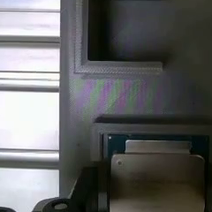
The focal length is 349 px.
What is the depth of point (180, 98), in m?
0.163
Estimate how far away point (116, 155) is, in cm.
15.1
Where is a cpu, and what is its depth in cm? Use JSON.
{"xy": [155, 192], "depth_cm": 15.0}
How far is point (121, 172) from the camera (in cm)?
15.1
